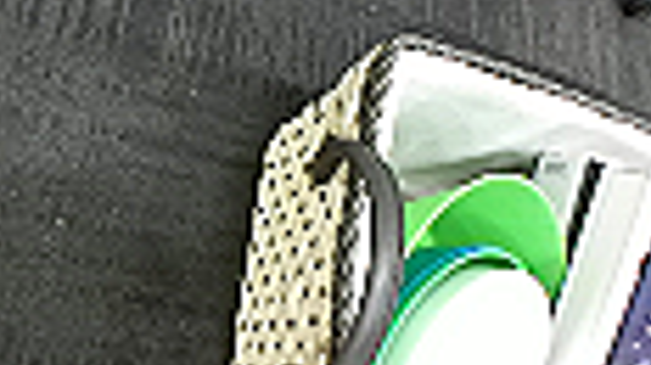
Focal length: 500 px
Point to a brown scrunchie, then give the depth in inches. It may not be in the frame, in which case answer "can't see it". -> can't see it
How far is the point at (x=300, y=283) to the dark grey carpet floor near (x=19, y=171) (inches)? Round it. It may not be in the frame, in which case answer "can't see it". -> Approximately 8 inches
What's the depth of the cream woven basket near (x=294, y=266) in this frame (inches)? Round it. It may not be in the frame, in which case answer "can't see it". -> Approximately 12 inches
